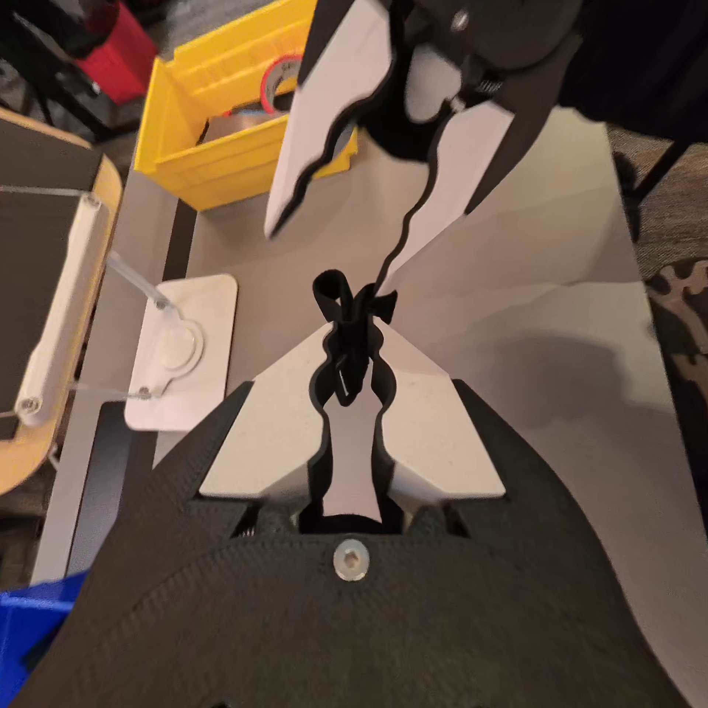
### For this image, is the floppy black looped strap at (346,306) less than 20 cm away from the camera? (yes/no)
yes

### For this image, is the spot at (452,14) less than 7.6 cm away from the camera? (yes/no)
no

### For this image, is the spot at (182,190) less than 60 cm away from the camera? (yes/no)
yes

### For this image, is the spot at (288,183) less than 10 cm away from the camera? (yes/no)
no

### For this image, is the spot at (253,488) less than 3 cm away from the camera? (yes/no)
no

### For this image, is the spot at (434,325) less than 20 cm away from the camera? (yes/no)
no

